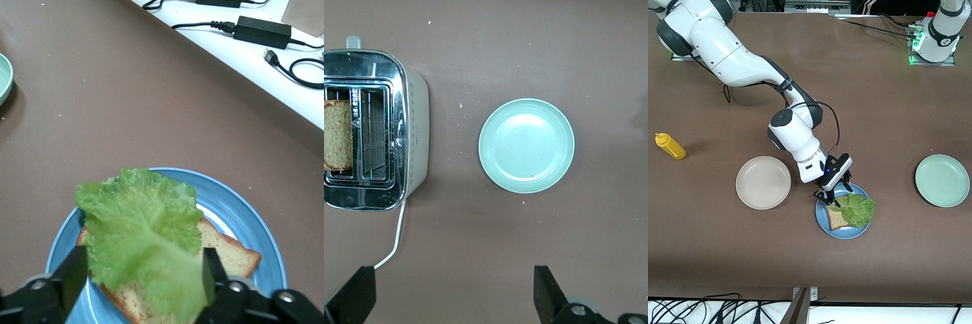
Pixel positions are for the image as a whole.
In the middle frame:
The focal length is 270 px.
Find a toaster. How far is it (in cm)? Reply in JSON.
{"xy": [411, 124], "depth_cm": 42.1}
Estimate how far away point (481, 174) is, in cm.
59.6
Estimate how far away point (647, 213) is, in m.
0.598
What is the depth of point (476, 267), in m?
0.636
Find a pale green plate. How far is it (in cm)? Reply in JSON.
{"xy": [526, 143], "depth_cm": 57.4}
